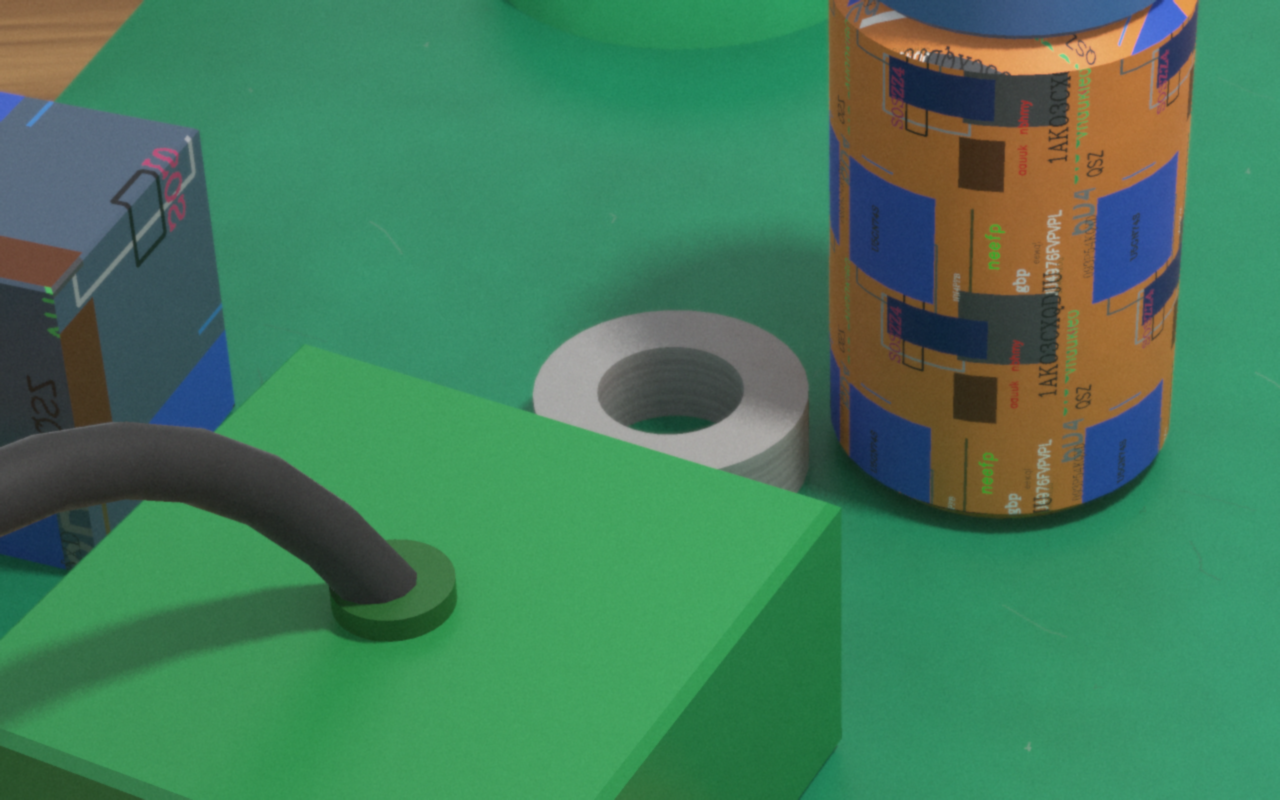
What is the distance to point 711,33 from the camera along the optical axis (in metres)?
0.91

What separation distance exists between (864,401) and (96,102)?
0.26 meters

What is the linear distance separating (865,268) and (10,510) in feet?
0.76

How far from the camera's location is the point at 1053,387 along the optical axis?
2.381 ft

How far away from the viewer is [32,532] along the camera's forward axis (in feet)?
2.45

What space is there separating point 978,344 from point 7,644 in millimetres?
210

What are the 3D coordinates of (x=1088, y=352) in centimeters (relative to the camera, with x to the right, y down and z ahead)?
(9.2, -1.0, 72.3)

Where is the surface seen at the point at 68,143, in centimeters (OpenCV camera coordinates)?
(-12.2, -5.5, 74.6)

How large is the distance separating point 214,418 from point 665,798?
203mm

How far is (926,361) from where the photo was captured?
28.63 inches

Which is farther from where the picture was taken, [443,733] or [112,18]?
[112,18]

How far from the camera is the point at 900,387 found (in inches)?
28.96

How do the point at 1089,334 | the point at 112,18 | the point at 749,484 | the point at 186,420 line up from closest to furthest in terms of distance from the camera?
the point at 749,484 < the point at 1089,334 < the point at 186,420 < the point at 112,18

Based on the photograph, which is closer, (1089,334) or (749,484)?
(749,484)

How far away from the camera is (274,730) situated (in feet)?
2.01

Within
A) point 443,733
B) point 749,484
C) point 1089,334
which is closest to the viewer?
point 443,733

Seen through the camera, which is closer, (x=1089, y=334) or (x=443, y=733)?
(x=443, y=733)

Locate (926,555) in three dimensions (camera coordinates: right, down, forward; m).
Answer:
(0.061, 0.033, 0.744)

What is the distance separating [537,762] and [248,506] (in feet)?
0.22

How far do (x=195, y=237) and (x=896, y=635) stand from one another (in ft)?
0.57

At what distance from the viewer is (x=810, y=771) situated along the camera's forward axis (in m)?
0.69

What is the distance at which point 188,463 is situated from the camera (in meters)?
0.59

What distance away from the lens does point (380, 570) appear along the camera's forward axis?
63.0 centimetres
